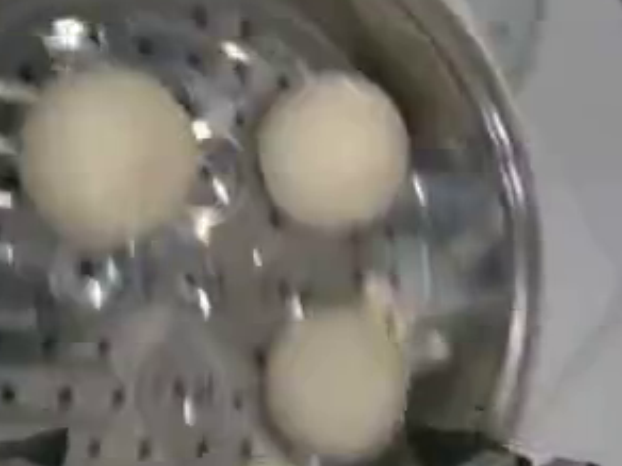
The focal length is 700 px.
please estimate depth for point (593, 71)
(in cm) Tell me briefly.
Maybe 71.5 centimetres.

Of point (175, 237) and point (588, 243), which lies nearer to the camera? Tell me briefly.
point (175, 237)

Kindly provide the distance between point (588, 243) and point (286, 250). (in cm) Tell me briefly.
Around 44.1 centimetres.

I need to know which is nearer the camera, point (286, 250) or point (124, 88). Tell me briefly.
It's point (124, 88).

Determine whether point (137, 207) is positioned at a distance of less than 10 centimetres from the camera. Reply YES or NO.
NO

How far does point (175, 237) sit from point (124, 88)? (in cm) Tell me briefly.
Estimated: 8.1 centimetres.

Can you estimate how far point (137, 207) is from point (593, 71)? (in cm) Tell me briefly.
The distance is about 57.4 centimetres.

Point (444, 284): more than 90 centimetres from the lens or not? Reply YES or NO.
NO

